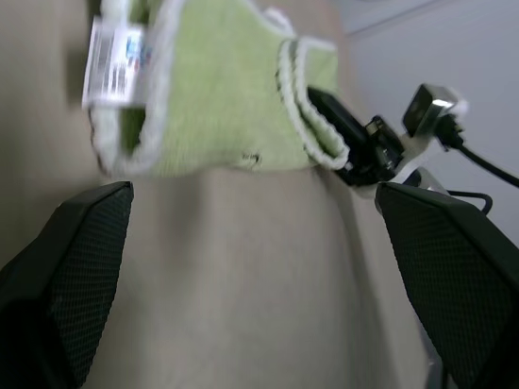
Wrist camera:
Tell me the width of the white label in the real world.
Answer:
~1.9 cm
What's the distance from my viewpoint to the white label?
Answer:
~12.7 cm
